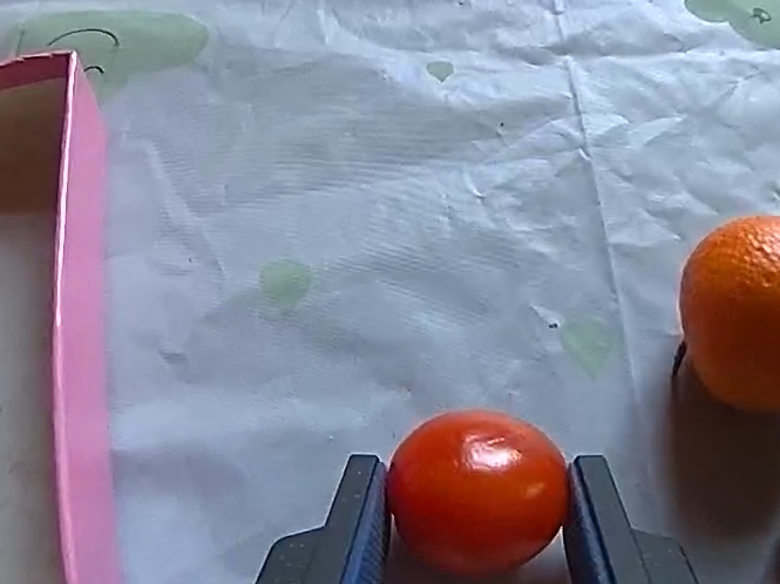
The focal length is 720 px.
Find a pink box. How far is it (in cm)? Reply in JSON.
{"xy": [83, 287], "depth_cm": 12.7}
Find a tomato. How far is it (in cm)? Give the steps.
Pixel: (476, 493)
Edge pixels: (388, 485), (566, 501)
Size in the image = √((566 - 388)² + (501 - 485)²) = 179 px
Real size ≈ 2.8 cm
Depth = focal length · real size / size in the image = 720 · 2.8 / 179 = 11.3 cm
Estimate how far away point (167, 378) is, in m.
0.137
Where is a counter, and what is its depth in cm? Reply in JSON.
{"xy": [492, 29], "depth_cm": 19.5}
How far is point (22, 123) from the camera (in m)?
0.146
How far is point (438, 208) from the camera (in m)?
0.163
